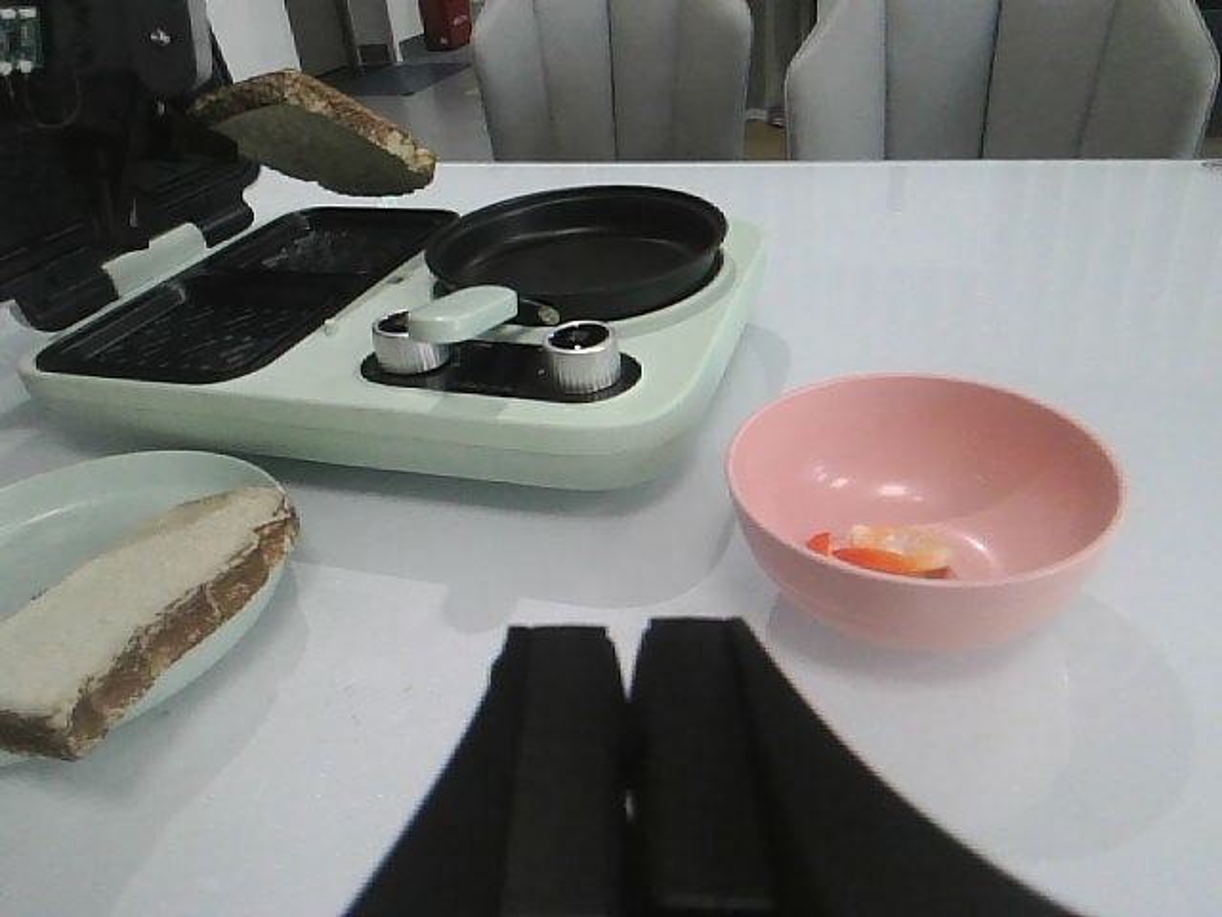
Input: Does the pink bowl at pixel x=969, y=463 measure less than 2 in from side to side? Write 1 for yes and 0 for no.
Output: 0
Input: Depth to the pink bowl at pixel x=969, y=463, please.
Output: 38 cm.
